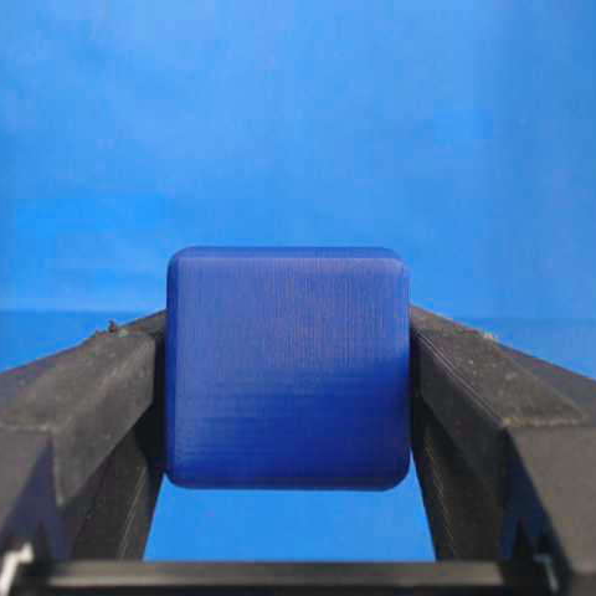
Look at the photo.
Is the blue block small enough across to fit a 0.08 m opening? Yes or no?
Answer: yes
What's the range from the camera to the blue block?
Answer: 0.137 m
